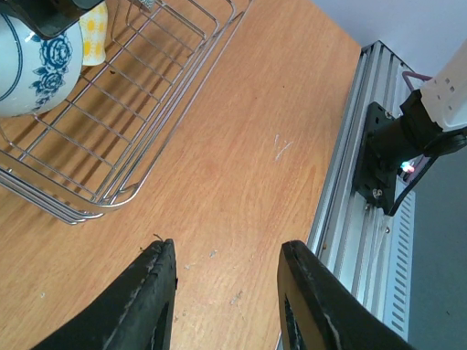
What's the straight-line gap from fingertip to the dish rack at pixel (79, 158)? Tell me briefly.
From the end effector fingertips to the dish rack at pixel (79, 158) it is 26.2 centimeters.
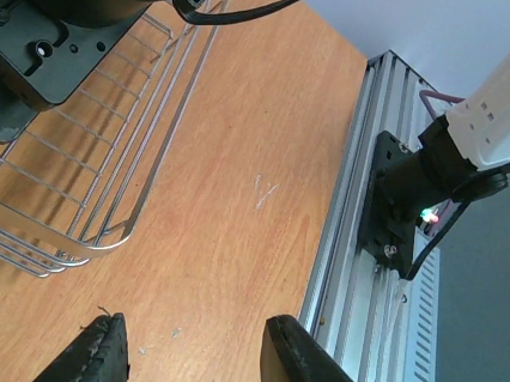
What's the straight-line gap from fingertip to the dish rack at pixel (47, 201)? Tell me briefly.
From the end effector fingertips to the dish rack at pixel (47, 201) it is 26.8 centimeters.
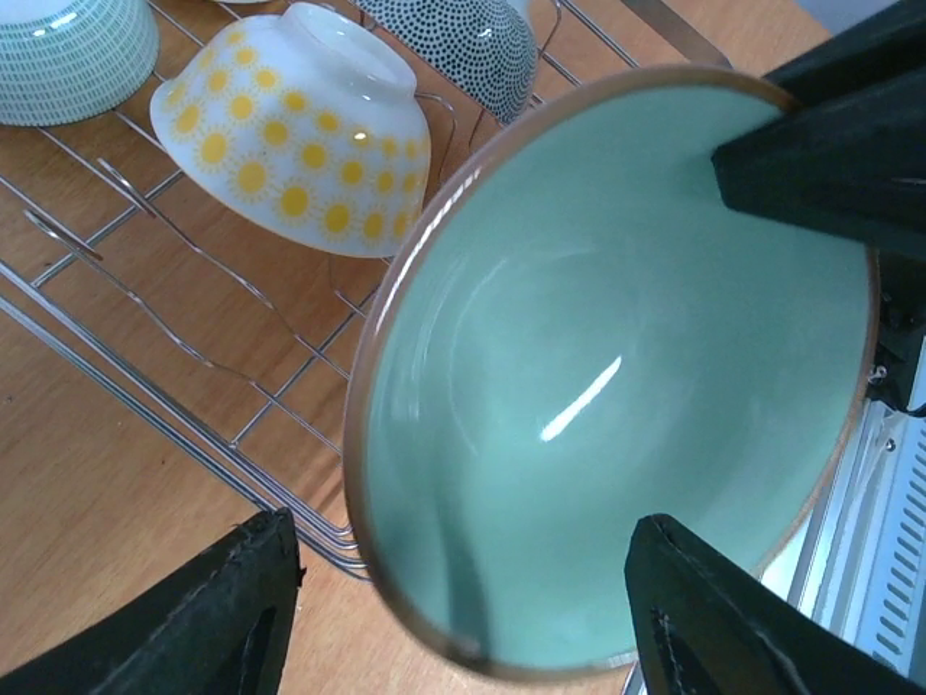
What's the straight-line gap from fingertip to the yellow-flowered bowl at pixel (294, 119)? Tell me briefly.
From the end effector fingertips to the yellow-flowered bowl at pixel (294, 119) it is 15.8 centimeters.
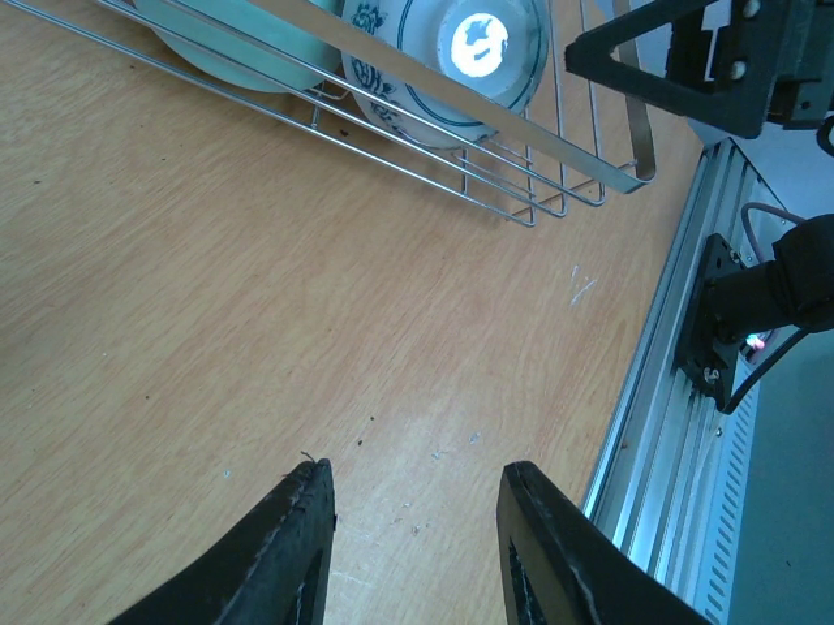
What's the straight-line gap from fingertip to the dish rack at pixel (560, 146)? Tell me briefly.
From the end effector fingertips to the dish rack at pixel (560, 146) it is 21.5 centimeters.
